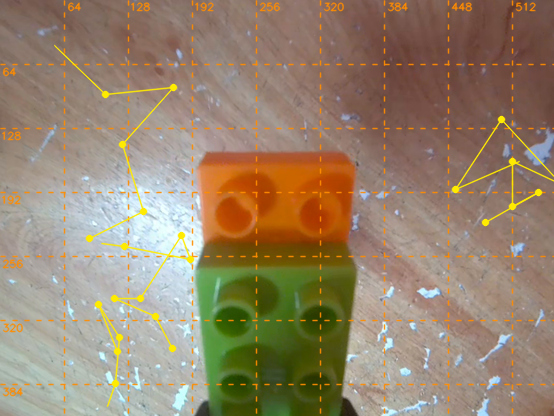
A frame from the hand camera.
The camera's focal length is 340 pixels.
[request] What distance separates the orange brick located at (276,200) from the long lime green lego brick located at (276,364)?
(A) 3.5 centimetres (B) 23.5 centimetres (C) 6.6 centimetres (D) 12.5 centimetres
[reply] A
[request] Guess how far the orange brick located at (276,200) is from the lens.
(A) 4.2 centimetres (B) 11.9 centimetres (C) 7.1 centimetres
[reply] C
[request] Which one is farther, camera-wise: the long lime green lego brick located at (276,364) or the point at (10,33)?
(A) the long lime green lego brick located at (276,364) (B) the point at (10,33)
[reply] B
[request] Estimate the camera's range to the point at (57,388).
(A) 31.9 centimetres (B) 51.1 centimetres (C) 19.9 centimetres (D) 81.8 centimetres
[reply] C
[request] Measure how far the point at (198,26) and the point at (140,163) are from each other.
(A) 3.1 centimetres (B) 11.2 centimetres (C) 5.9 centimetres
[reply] C
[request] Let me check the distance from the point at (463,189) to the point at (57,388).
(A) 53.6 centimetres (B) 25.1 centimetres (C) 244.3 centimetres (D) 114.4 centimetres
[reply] B
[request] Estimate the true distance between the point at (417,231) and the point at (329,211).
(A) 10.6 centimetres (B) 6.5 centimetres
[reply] A
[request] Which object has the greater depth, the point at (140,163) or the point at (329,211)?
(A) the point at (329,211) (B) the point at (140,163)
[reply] B
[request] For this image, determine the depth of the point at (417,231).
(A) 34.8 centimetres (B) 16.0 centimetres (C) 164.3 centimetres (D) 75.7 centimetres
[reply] B
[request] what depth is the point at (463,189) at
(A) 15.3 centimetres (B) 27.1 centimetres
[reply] A
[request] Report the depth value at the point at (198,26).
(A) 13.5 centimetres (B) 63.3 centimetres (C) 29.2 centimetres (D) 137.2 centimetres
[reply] A
